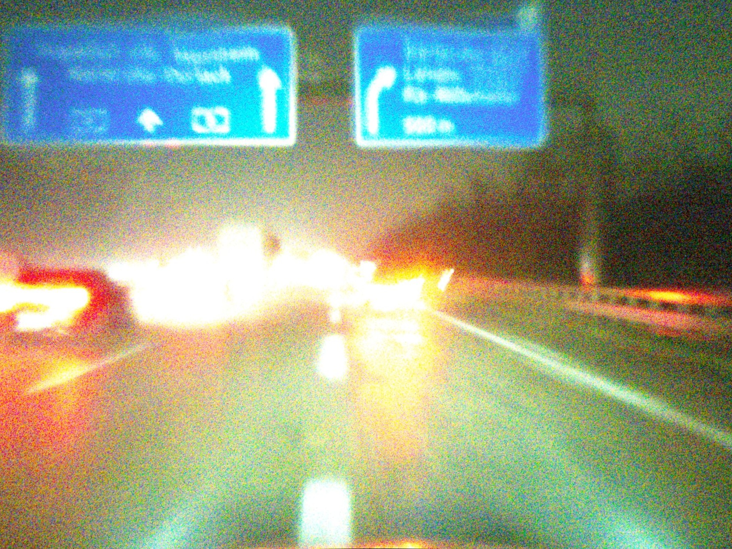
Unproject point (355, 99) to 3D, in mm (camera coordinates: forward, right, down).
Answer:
(23527, -349, -5301)

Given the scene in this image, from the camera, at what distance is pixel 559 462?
6.07 meters

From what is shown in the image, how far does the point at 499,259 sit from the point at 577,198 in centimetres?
313

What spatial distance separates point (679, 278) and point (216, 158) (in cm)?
1483

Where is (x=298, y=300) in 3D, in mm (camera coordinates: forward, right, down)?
(23881, -2167, 815)

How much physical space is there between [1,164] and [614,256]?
22.9 meters

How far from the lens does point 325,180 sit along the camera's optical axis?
2378cm

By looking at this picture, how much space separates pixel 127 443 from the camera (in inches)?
258

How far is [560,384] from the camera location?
34.2 ft

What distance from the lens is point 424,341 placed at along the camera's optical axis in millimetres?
23994

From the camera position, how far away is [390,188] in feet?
78.2

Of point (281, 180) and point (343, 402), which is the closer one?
point (343, 402)

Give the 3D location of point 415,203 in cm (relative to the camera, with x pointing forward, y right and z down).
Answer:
(2391, 162, -218)

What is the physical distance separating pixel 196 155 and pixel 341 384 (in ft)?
49.0

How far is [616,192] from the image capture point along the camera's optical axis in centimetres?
2872

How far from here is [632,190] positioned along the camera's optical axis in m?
29.3

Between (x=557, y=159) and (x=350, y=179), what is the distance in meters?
6.70

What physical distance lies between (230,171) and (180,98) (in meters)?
2.68

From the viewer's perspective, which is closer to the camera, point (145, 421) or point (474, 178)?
point (145, 421)

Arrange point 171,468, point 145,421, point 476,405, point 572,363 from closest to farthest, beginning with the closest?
point 171,468, point 145,421, point 476,405, point 572,363

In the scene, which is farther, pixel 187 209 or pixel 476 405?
pixel 187 209

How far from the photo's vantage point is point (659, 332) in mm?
17427

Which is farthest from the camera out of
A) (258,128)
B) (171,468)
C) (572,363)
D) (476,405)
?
(258,128)
